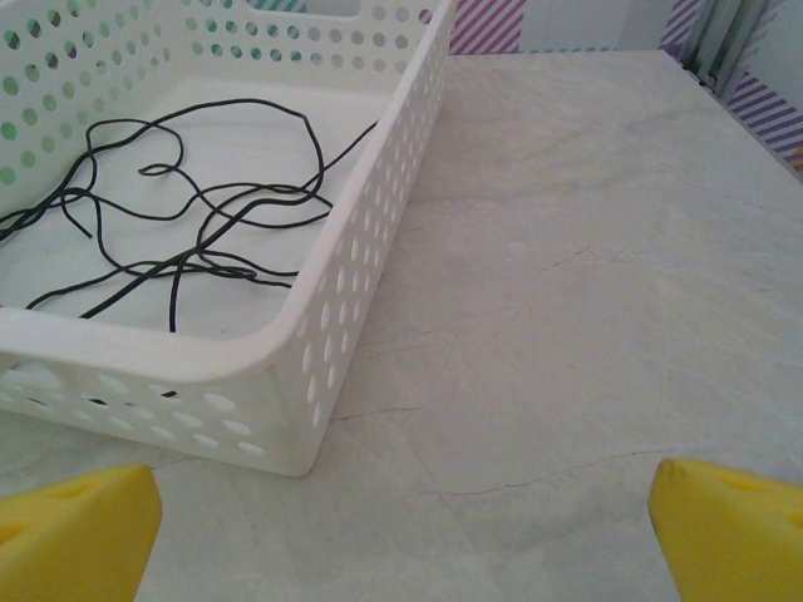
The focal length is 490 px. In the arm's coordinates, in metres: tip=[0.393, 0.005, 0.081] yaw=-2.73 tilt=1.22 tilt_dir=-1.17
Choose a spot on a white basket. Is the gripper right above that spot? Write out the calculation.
White basket: pixel (246, 400)
Going straight down, the gripper lands at: (401, 586)
Offset right in the picture ≈ -0.036 m
Offset up in the picture ≈ 0.025 m
Picture right, in the arm's axes = (cos(yaw), sin(yaw)) = (cos(-2.73), sin(-2.73)) = (-0.916, -0.400)
Picture up, in the arm's axes = (-sin(yaw), cos(yaw)) = (0.400, -0.916)
Move = offset right × picture right + offset up × picture up = -0.036 × (-0.916, -0.400) + 0.025 × (0.400, -0.916) = (0.043, -0.009) m
Target = tip + move = (0.393, 0.005) + (0.043, -0.009) = (0.436, -0.004) m
Distance to move = √(0.043² + (-0.009)²) = 0.044 m
Lined up (within 0.02 m)? 0.044 ≥ 0.02, so no
